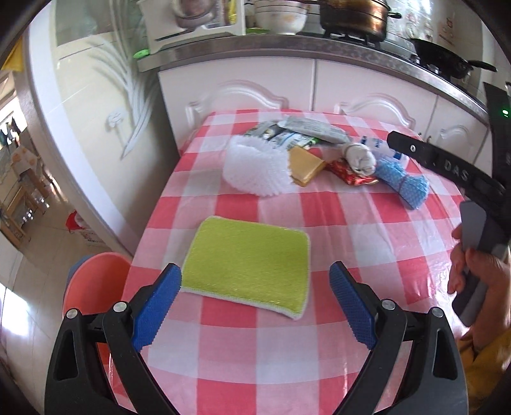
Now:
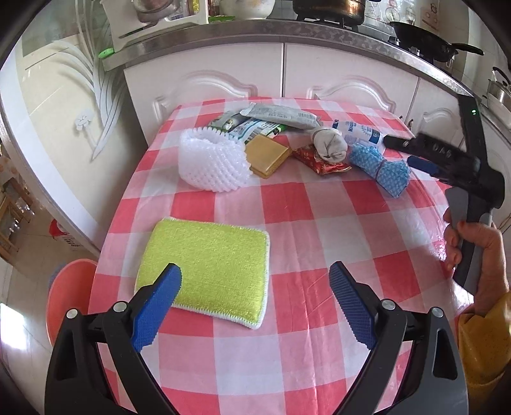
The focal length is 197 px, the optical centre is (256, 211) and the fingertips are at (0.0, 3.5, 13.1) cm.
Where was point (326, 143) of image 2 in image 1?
[358, 158]
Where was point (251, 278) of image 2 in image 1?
[294, 274]
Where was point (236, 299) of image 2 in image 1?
[279, 292]
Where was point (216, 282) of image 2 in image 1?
[260, 277]
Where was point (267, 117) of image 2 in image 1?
[302, 130]
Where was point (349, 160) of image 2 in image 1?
[375, 173]
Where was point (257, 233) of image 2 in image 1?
[299, 235]
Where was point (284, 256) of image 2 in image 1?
[322, 255]
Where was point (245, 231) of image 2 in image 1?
[288, 232]
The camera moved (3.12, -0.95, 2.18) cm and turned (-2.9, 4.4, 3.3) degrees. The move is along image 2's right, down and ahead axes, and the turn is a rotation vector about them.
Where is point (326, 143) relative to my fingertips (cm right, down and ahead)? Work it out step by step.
Match in image 1: (358, 158)
Lens distortion: too large to triangulate
Depth ~ 22.2 cm
Right of the camera ~ 8.6 cm
Down from the camera ~ -8.3 cm
Offset = (right, down, depth) - fingertips = (8.6, -8.3, 22.2) - (0.0, 3.5, 13.1) = (8.6, -11.8, 9.1) cm
Between the fingers? no
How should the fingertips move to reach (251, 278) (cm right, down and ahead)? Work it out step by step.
Match in image 1: (294, 274)
Lens distortion: too large to triangulate
Depth ~ 16.1 cm
Right of the camera ~ -0.4 cm
Down from the camera ~ 5.7 cm
Offset = (right, down, depth) - fingertips = (-0.4, 5.7, 16.1) - (0.0, 3.5, 13.1) = (-0.4, 2.2, 3.0) cm
Between the fingers? no
